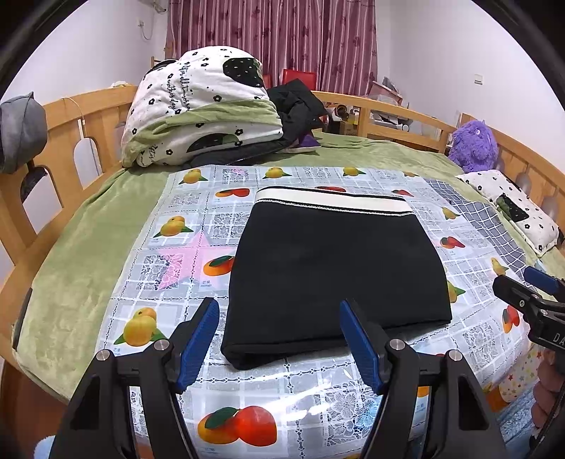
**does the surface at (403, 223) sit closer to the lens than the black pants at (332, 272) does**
no

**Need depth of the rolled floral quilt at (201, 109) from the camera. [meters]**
0.569 meters

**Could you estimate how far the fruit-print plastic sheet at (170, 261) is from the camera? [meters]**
0.342 meters

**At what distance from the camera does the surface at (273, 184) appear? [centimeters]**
57.3 centimeters

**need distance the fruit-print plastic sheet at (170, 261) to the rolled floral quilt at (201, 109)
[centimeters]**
51.9 centimeters

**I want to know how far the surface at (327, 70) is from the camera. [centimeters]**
179.8 centimeters

